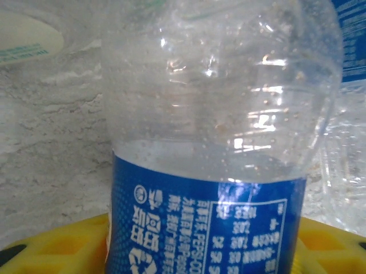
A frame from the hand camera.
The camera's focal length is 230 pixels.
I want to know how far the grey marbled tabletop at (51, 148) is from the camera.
9.0 cm
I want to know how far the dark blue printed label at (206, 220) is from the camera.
4.9 cm
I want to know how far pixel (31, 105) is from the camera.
8.8 cm
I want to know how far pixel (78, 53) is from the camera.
9.1 cm
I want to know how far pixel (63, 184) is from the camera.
9.2 cm
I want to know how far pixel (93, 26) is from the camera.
9.2 cm
